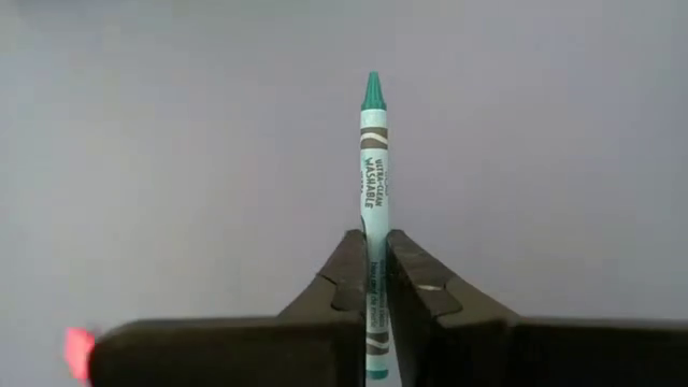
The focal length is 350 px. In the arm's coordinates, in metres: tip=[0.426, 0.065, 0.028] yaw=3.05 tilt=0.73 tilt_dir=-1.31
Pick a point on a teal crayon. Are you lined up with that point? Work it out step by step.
Teal crayon: at (373, 161)
Where the gripper would land, going straight down: (394, 262)
Gap right in the image ≈ 0.003 m
Gap up in the image ≈ 0.025 m
Image right, in the arm's axes = (cos(yaw), sin(yaw)) = (cos(3.05), sin(3.05)) = (-0.996, 0.091)
Image up, in the arm's axes = (-sin(yaw), cos(yaw)) = (-0.091, -0.996)
Move = gap right × image right + gap up × image up = 0.003 × (-0.996, 0.091) + 0.025 × (-0.091, -0.996) = (-0.005, -0.025) m
New position = tip + move = (0.426, 0.065) + (-0.005, -0.025) = (0.421, 0.040) m
Distance to move = √((-0.005)² + (-0.025)²) = 0.025 m
Lined up (within 0.02 m)? 0.025 ≥ 0.02, so no
